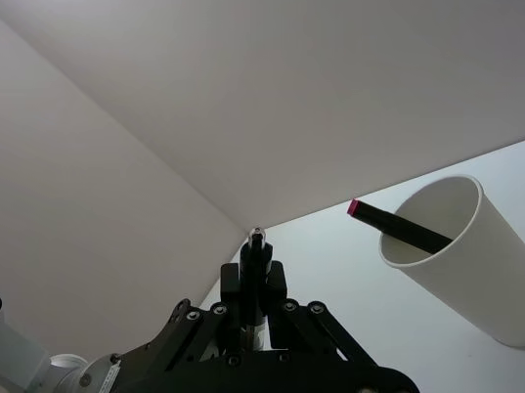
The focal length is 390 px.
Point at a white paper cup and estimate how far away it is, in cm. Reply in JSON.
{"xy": [486, 275], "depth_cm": 25.5}
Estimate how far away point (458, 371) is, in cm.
31.3
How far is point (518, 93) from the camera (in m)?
0.410
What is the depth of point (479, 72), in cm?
41.7
